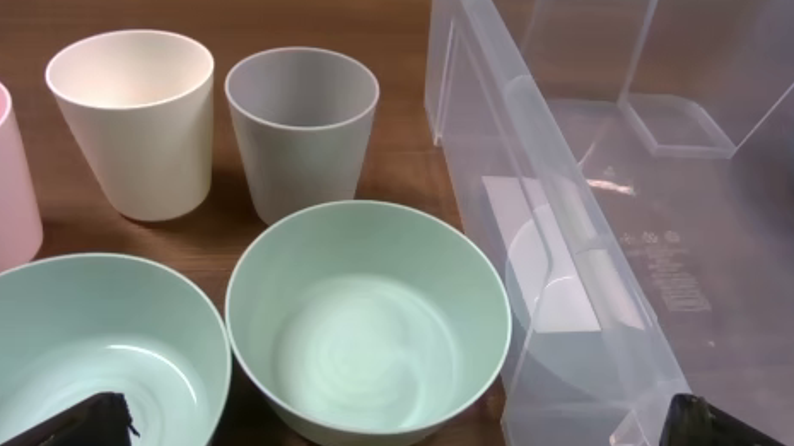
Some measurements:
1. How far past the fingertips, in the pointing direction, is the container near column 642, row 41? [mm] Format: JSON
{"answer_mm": 380}
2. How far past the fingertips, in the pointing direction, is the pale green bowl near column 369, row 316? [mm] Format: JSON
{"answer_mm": 161}
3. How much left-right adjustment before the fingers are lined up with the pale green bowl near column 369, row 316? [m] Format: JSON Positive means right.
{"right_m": -0.015}
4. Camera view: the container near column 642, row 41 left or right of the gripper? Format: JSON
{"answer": "right"}
